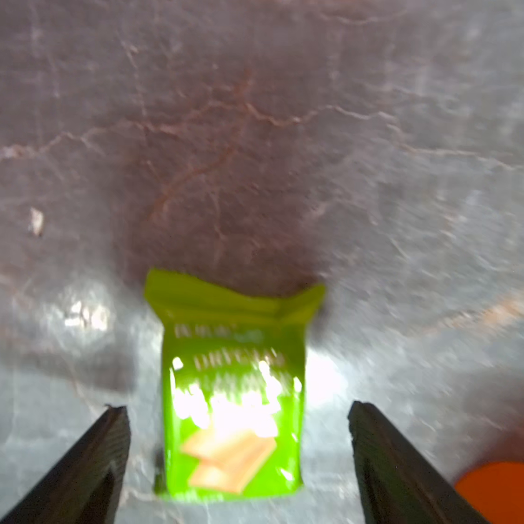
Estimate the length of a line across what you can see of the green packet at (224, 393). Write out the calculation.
Physical size ~ 6.6 cm
Edges: (214, 500), (234, 292)
Size in pixels = sqrt((234 - 214)**2 + (500 - 292)**2) = 209 px
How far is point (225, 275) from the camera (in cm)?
9.6
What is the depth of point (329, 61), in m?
0.082
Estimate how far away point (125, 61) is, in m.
0.077
